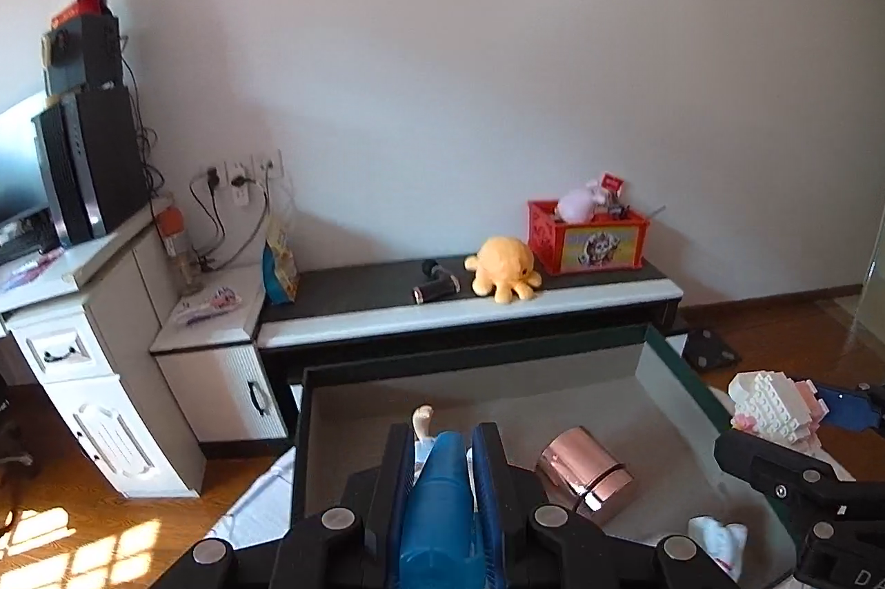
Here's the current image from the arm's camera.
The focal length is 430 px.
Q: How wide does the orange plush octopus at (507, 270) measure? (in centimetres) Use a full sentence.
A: The orange plush octopus at (507, 270) has a width of 17.2 centimetres.
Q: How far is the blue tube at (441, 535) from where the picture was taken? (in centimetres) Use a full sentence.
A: Measured from the camera, the blue tube at (441, 535) is 7.4 centimetres away.
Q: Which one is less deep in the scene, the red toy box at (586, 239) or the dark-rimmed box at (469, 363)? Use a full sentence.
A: Comparing how far the red toy box at (586, 239) and the dark-rimmed box at (469, 363) are from the camera, the nearer is the dark-rimmed box.
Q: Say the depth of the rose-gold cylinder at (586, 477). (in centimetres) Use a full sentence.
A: The rose-gold cylinder at (586, 477) is at a depth of 22.2 centimetres.
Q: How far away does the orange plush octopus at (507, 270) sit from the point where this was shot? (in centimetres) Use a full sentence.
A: The camera is separated from the orange plush octopus at (507, 270) by 106.2 centimetres.
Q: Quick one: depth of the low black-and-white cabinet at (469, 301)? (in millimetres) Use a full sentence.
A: The estimated depth of the low black-and-white cabinet at (469, 301) from the camera is 1081 millimetres.
